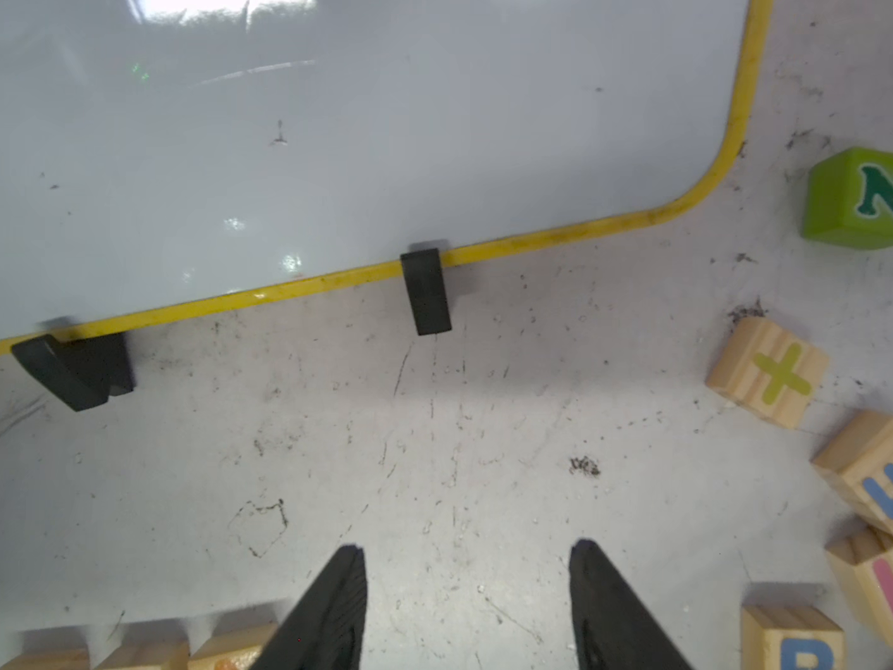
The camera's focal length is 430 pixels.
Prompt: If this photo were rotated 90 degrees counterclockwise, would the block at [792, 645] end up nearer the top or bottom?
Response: top

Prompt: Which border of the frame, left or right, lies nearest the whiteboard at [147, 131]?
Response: left

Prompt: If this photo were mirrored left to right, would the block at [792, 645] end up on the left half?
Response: yes

